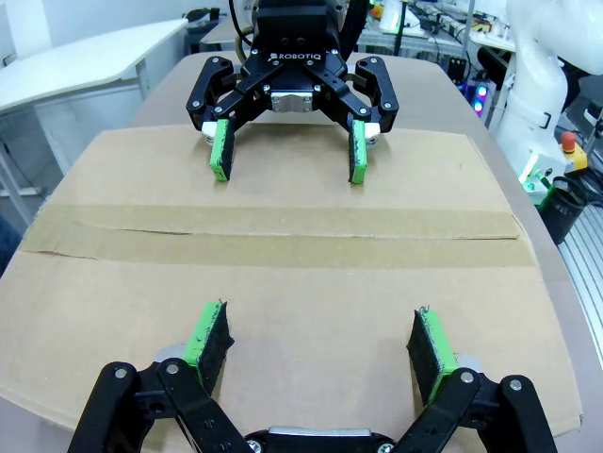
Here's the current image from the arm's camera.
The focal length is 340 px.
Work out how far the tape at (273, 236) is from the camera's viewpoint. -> 7.7 in
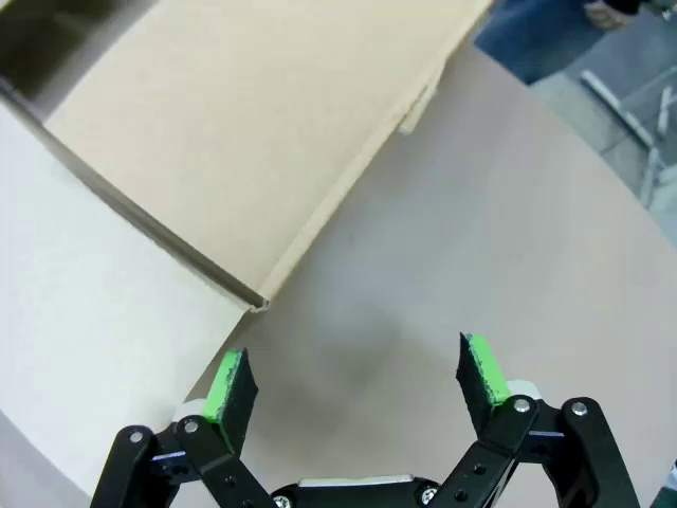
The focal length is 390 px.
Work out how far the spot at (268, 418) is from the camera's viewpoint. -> 9.1 in
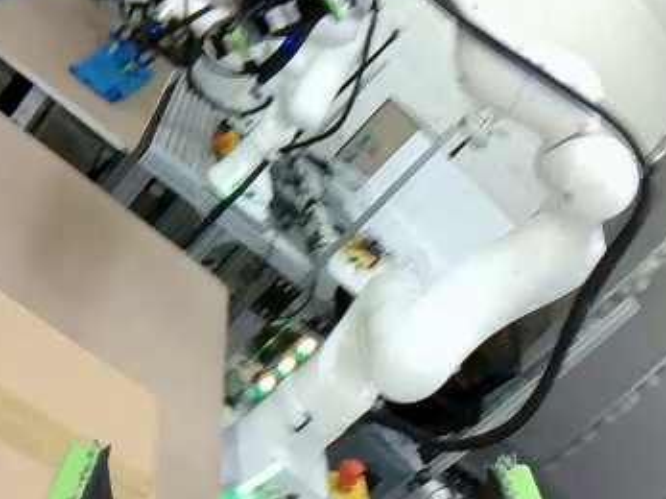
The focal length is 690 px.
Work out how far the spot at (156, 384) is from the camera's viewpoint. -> 32.2 in
